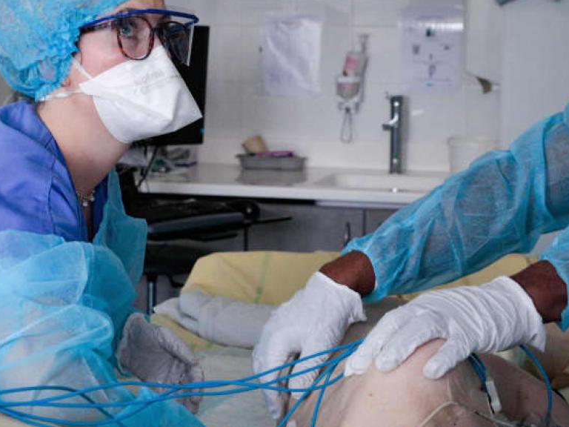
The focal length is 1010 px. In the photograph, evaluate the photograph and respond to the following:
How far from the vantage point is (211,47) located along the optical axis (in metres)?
4.38

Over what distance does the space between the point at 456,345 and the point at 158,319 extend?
112 cm

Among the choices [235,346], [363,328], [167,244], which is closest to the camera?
[363,328]

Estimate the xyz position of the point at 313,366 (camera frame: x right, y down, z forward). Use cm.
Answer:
(5, 24, 161)

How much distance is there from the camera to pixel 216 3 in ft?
14.3

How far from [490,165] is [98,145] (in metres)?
0.78

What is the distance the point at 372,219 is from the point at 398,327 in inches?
93.5

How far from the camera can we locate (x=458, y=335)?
4.45 ft

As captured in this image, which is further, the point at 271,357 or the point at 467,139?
the point at 467,139

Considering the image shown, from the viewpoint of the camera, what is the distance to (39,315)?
123 centimetres

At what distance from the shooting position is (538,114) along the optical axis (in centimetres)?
391

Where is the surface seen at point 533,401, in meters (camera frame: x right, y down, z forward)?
(0.39, 0.29, 1.61)

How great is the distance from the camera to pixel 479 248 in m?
1.91

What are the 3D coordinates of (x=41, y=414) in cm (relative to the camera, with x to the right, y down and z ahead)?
(-31, 25, 126)

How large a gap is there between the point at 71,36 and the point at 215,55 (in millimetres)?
2820

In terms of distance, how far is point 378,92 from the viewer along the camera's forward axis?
429 centimetres

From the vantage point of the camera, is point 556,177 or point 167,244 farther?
point 167,244

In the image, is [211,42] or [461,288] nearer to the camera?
[461,288]

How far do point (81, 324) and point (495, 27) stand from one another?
321 cm

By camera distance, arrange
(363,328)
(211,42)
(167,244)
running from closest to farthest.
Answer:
(363,328) < (167,244) < (211,42)

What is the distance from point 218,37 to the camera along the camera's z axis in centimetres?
437

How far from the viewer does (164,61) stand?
1.67 metres

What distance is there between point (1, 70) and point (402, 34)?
2.78m
